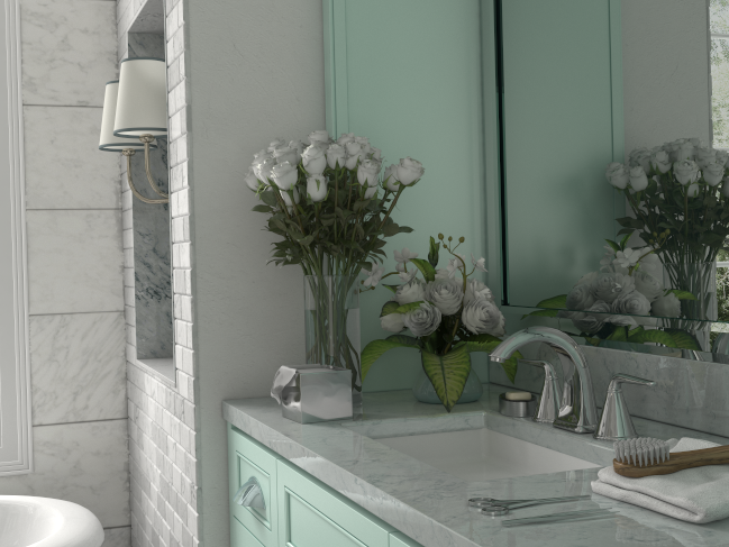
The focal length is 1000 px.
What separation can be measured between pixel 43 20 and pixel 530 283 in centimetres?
203

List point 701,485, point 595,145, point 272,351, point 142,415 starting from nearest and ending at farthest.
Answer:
point 701,485, point 595,145, point 272,351, point 142,415

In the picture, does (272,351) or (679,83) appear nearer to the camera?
(679,83)

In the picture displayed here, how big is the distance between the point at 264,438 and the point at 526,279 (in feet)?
2.63

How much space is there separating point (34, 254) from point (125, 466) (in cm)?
82

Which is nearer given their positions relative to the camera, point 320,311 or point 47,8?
point 320,311

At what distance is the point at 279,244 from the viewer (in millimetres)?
2322

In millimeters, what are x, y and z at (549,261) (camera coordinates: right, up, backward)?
(443, 30, -2387)

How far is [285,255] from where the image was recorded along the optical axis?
226 cm

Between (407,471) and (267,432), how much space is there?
53cm

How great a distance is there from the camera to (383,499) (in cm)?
148

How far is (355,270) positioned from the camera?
2.35 meters

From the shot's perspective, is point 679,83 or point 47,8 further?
point 47,8

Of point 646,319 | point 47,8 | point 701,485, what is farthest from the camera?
point 47,8

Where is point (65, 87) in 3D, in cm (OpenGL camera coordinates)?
(-105, 66, -348)

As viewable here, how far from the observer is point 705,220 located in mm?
1872

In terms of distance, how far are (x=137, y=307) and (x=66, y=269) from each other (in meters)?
0.37

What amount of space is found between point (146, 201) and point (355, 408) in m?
1.18

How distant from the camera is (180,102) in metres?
2.49

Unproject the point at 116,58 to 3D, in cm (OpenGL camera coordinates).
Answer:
(-89, 77, -354)

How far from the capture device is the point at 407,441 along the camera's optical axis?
2150 mm

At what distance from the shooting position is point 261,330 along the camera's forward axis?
8.20ft

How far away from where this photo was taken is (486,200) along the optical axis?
264 cm
